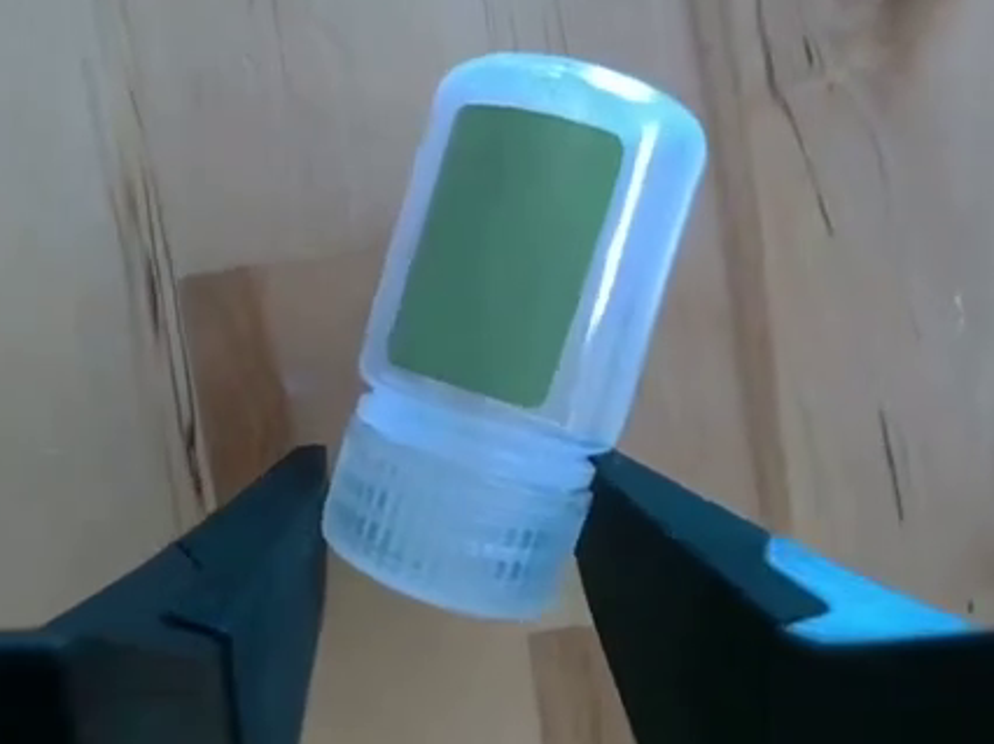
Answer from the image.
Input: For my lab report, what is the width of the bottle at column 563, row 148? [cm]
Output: My estimate is 3.2 cm.
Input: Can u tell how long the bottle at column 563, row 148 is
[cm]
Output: About 6.3 cm.
